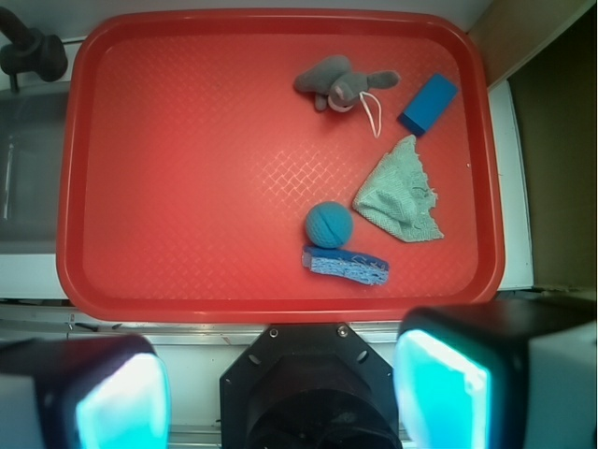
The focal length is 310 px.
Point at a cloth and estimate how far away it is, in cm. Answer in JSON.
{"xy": [395, 198], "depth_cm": 27.6}
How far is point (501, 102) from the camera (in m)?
0.318
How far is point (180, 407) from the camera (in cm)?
27.9
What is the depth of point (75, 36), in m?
0.314
